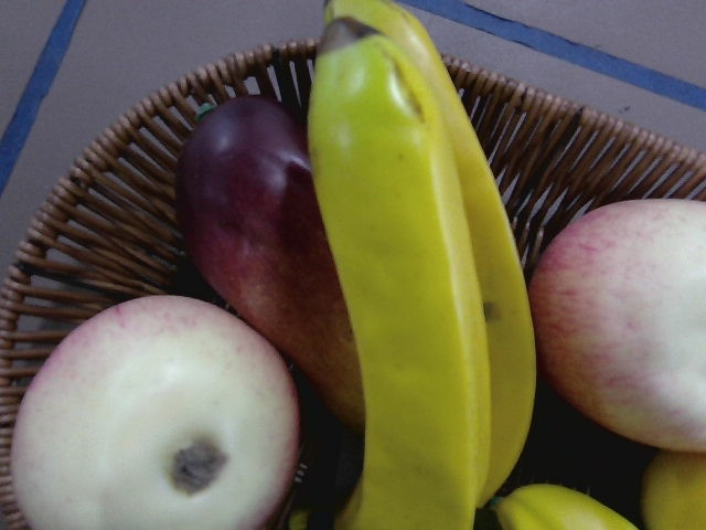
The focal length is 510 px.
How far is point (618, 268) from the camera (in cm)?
14.1
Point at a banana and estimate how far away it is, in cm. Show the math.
Position in the image: (386, 181)
Edge pixels: (339, 278), (475, 269)
Size in pixels = sqrt((475 - 339)**2 + (278 - 269)**2) = 136 px
Physical size ~ 2.6 cm
Distance from the camera = focal length * physical size / size in pixels = 510 * 2.6 / 136 = 9.8 cm
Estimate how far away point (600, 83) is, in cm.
22.5
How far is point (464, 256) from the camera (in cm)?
9.5
